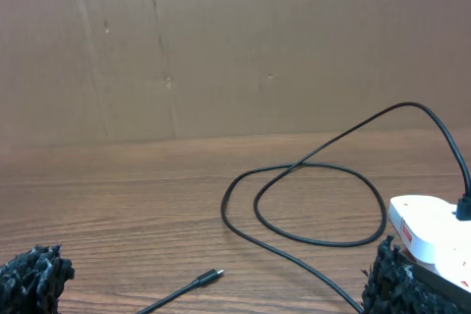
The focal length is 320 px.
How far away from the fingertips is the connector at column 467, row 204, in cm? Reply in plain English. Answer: Straight-line range from the fingertips to the connector at column 467, row 204: 29.0 cm.
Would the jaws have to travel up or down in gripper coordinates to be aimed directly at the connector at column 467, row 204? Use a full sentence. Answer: In the end effector's frame, pointing straight at the connector at column 467, row 204 requires the gripper to move down.
